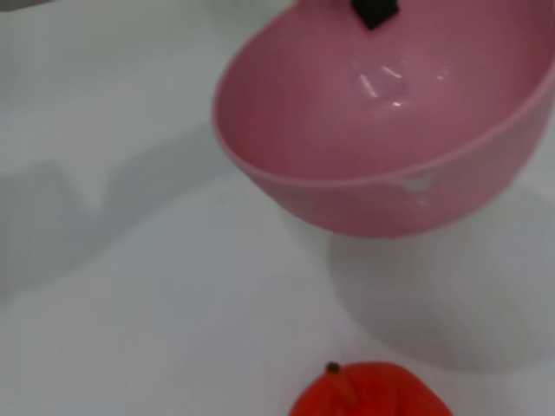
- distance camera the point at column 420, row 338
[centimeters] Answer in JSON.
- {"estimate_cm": 30.1}
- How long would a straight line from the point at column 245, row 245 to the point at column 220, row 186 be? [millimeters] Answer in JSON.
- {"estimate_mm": 64}
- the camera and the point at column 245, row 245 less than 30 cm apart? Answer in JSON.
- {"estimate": false}
